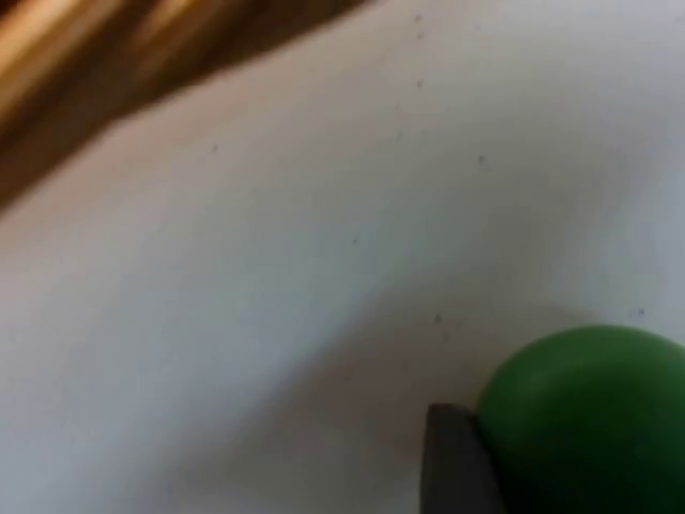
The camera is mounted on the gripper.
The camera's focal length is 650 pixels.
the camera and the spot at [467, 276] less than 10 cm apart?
No
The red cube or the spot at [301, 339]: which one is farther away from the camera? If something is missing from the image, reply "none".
none
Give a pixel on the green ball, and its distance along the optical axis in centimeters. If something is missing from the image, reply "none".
[589, 419], 10.1 cm
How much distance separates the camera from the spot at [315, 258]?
Depth: 13.9 cm.
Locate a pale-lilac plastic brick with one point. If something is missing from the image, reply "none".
none
